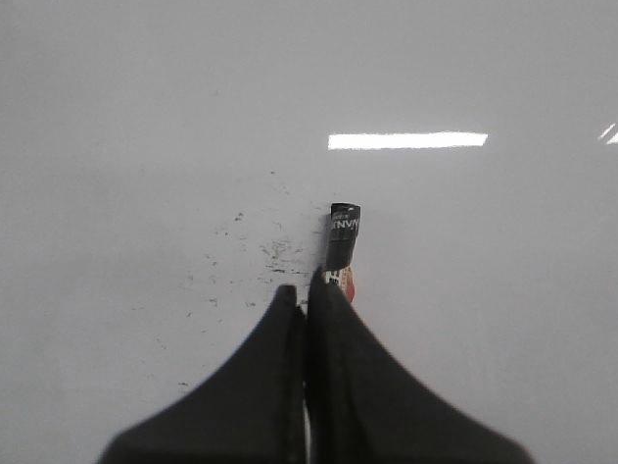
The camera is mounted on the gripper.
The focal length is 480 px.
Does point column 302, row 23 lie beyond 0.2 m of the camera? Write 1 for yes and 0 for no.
1
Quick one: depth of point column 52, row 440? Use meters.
~0.380 m
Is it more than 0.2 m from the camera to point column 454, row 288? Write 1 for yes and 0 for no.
1
